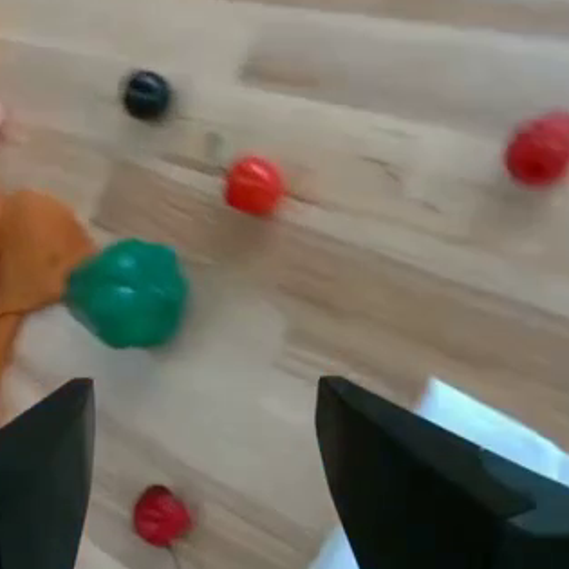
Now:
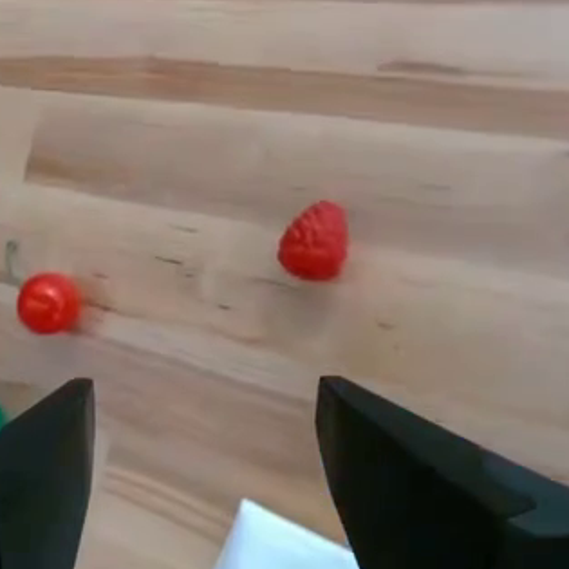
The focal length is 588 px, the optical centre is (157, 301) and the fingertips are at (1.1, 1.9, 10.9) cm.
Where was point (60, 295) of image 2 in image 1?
[270, 178]
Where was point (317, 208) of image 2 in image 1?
[556, 110]
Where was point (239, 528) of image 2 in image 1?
[427, 406]
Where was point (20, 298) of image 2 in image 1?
[229, 177]
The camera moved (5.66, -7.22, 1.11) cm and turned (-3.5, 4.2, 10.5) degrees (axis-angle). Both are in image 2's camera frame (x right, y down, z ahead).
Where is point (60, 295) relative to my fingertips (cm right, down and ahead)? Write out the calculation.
Match in image 1: (270, 178)
Lens distortion: small
With the camera's turn undone = (270, 178) rotated by (3.5, -4.2, -10.5) degrees = (200, 127)
Disparity in y = 127 - 295 = -168 px
Pixels from centre = 127 - 301 = -174 px
Depth = (focal length × move down - pixels from centre × move ahead) / disparity = (588 × (-7.22) - (-174) × 1.11) / (-168) = (-4245.36 - (-193.14)) / (-168) = -4052.22 / (-168) = 24.1 cm
Right of the camera = (x - centre x) × depth / focal length = (60 - 157) × 24.1 / 588 = -4.0 cm
Down from the camera = (y - centre y) × depth / focal length = (295 - 301) × 24.1 / 588 = -0.2 cm
Offset = (right, down, depth) - fingertips = (-4.0, -0.2, 24.1) - (1.1, 1.9, 10.9) = (-5.1, -2.1, 13.2) cm
Between the fingers? no
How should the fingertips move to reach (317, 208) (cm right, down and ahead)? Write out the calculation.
Match in image 1: (556, 110)
Lens distortion: small
With the camera's turn undone = (556, 110) rotated by (3.5, -4.2, -10.5) degrees = (462, 14)
Disparity in y = 14 - 208 = -194 px
Pixels from centre = 14 - 301 = -287 px
Depth = (focal length × move down - pixels from centre × move ahead) / disparity = (588 × (-7.22) - (-287) × 1.11) / (-194) = (-4245.36 - (-318.57)) / (-194) = -3926.79 / (-194) = 20.2 cm
Right of the camera = (x - centre x) × depth / focal length = (317 - 157) × 20.2 / 588 = 5.5 cm
Down from the camera = (y - centre y) × depth / focal length = (208 - 301) × 20.2 / 588 = -3.2 cm
Offset = (right, down, depth) - fingertips = (5.5, -3.2, 20.2) - (1.1, 1.9, 10.9) = (4.4, -5.1, 9.3) cm
Between the fingers? no
